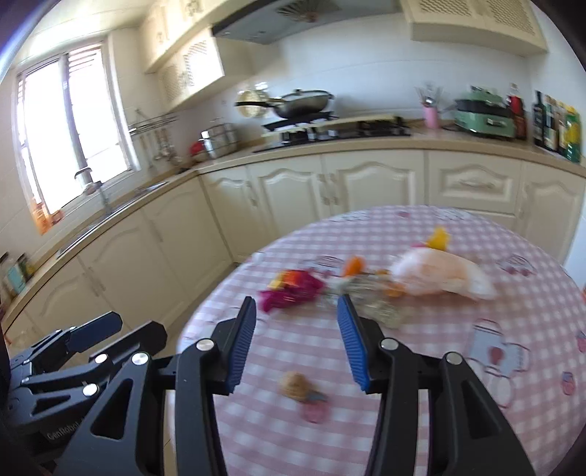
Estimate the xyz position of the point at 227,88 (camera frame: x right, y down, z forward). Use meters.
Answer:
(-0.525, -1.207, 1.381)

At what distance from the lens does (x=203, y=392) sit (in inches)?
2.07

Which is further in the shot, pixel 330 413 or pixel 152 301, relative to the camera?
pixel 152 301

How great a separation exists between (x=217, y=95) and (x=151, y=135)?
24.57 inches

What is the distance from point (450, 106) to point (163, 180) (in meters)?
1.939

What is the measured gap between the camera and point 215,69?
102.9cm

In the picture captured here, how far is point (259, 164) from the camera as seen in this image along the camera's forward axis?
100.3 centimetres

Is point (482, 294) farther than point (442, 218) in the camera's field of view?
No

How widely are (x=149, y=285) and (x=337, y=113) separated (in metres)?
1.469

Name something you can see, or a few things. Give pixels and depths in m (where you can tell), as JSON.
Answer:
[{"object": "round counter", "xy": [532, 397]}, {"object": "clear wrinkled wrapper", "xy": [370, 297]}, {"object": "small brown rounded scrap", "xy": [295, 383], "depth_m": 0.169}, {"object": "crumpled magenta wrapper", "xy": [293, 291], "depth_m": 0.258}, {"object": "dark metal pan", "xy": [304, 100], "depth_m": 0.947}, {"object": "kitchen cabinets", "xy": [366, 183], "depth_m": 0.819}]

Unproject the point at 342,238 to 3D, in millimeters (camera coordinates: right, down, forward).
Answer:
(79, -11, 369)

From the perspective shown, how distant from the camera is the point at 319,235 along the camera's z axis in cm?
39.3

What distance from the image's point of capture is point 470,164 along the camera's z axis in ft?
1.863

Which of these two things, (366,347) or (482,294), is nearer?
(366,347)

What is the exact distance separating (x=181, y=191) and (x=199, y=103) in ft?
3.283

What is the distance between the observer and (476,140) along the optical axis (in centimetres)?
53.3

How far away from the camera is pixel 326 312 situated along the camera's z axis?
24.8 cm

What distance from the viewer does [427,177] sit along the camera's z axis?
68.3 centimetres
